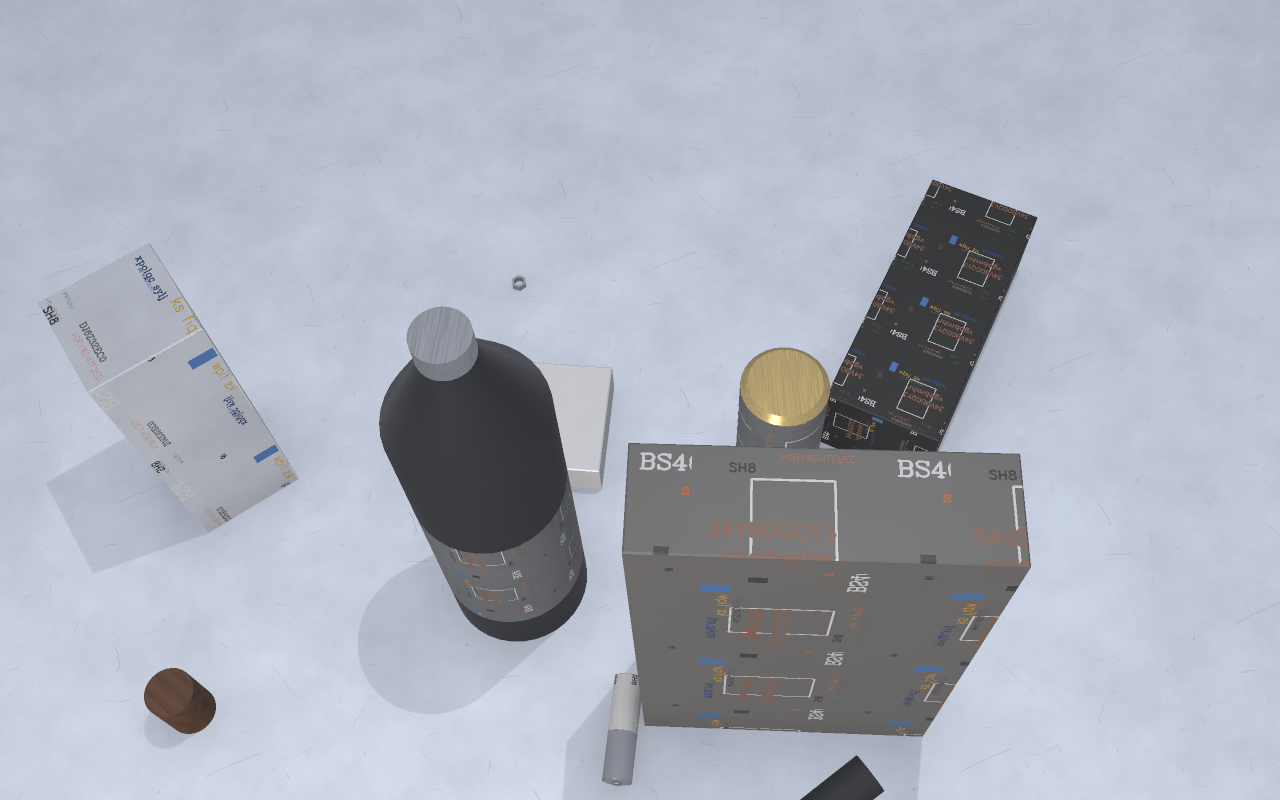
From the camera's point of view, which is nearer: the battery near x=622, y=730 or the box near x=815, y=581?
box
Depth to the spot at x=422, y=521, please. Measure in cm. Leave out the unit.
69.9
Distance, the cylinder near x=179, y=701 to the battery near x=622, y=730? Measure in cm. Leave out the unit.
26.7
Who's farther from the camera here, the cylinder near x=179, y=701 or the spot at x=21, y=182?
spot at x=21, y=182
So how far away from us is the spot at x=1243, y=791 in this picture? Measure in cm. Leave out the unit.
78.2
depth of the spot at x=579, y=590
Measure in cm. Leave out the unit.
83.7
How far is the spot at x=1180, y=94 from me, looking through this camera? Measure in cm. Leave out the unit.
103.1
